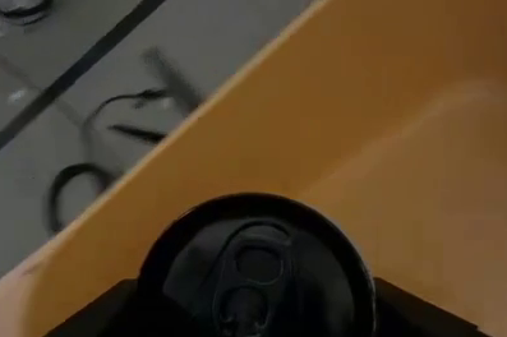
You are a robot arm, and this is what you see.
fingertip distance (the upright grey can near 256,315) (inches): 0.7
